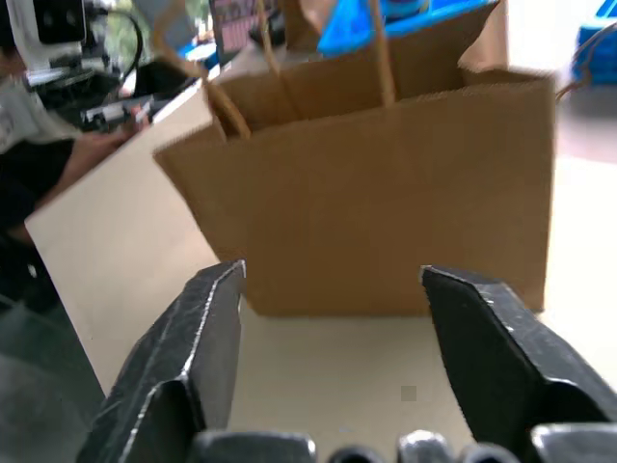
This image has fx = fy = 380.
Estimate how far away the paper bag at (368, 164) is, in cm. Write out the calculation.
Actual size ~ 20.3 cm
Opposite edges: (168, 174), (553, 155)
Size in pixels = sqrt((553 - 168)**2 + (174 - 155)**2) = 385 px
Depth = focal length * actual size / size in pixels = 380 * 20.3 / 385 = 20.0 cm
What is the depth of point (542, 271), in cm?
20.3
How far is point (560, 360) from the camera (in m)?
0.060
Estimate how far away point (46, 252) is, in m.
0.546
